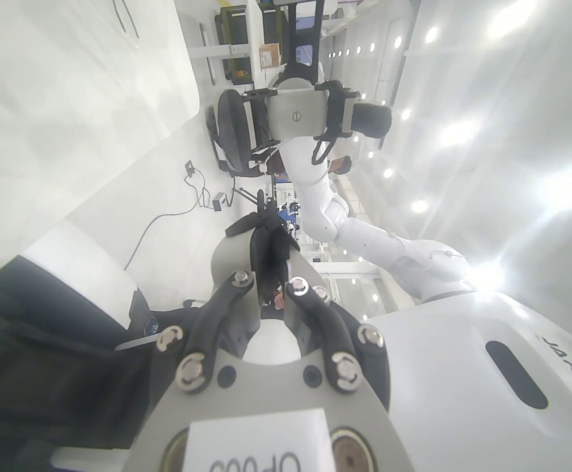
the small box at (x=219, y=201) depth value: 2.21 m
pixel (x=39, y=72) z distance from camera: 0.16 m
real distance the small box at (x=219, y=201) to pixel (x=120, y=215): 1.21 m
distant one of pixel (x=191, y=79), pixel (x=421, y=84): Pixel (x=421, y=84)
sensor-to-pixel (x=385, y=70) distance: 5.03 m
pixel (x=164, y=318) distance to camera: 0.80 m
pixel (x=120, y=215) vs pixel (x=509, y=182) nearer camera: Pixel (x=120, y=215)
